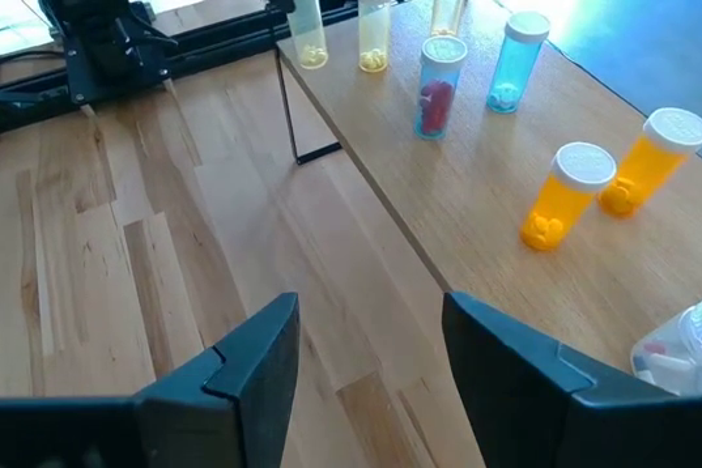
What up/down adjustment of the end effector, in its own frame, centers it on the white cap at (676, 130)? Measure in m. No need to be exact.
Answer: The up/down offset of the white cap at (676, 130) from the tool axis, in gripper coordinates, is 0.03 m up.
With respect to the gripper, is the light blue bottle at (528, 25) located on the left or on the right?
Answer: Confirmed: right.
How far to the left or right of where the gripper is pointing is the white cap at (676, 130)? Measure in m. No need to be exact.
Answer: 0.15 m right or so.
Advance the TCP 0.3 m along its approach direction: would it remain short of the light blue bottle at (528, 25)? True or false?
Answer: False.
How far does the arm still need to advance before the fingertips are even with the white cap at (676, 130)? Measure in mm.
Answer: Looks like 112 mm.
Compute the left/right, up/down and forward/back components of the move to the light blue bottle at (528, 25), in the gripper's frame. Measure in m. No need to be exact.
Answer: Go 0.11 m right, 0.09 m up and 0.19 m forward.
